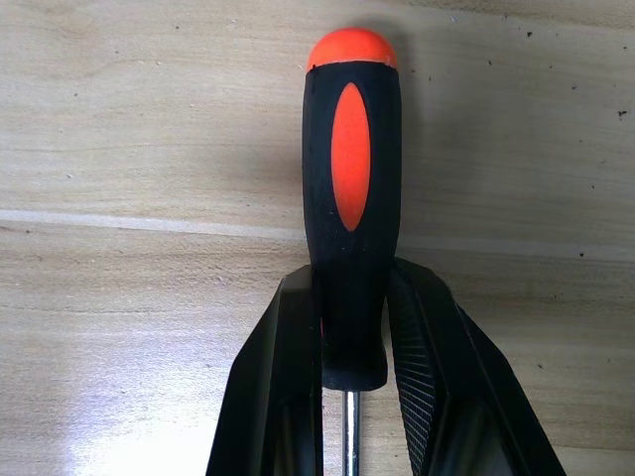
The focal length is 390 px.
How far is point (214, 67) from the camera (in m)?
0.113
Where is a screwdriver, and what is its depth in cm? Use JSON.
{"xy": [352, 198], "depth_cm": 8.8}
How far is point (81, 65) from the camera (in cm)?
11.3
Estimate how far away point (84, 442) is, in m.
0.118
